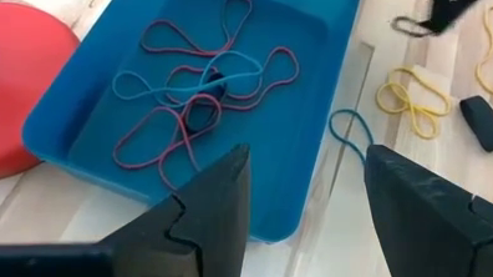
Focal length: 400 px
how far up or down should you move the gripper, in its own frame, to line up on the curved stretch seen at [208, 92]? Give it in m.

down 0.066 m

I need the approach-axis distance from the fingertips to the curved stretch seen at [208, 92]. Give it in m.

about 0.234 m

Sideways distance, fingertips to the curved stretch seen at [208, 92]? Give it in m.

left 0.068 m

